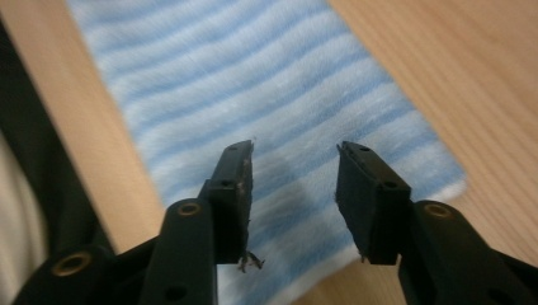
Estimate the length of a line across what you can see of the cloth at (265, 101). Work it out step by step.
Physical size: about 15.1 cm
Opposite edges: (147, 169), (364, 46)
Size in the image = sqrt((364 - 147)^2 + (169 - 46)^2) = 249 px
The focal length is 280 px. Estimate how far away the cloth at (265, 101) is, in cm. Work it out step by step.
Depth = focal length * physical size / size in the image = 280 * 15.1 / 249 = 17.0 cm
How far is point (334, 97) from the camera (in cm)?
16.5
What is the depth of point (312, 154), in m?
0.157
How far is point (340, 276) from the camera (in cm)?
14.1
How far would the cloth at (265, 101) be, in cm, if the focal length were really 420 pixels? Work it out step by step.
Depth = focal length * physical size / size in the image = 420 * 15.1 / 249 = 25.5 cm
